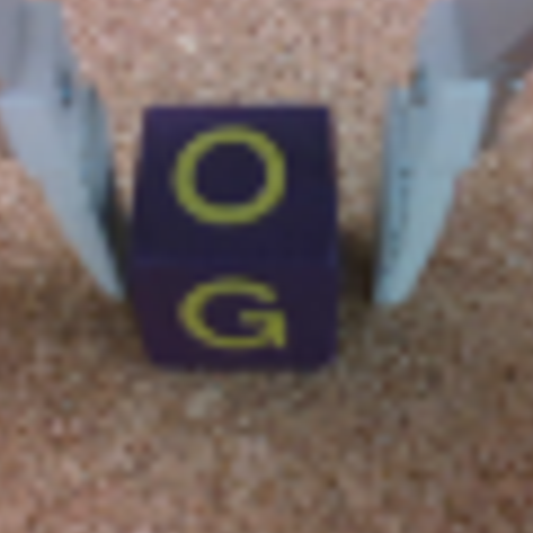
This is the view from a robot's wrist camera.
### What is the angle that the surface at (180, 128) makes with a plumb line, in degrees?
89 degrees.

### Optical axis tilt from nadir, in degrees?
35 degrees.

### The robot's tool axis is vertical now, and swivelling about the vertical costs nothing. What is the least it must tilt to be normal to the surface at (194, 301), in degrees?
86 degrees.

